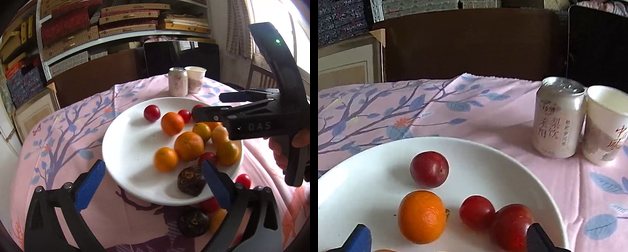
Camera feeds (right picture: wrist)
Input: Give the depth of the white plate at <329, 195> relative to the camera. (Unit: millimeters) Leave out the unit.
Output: 206
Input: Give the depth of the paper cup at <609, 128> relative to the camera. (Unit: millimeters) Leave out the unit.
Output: 231
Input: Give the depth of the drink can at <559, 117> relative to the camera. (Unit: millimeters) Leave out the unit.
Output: 250
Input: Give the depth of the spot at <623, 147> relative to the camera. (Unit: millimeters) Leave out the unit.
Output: 285
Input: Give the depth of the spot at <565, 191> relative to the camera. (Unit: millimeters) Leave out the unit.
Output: 232
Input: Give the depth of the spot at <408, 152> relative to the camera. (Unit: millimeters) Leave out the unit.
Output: 259
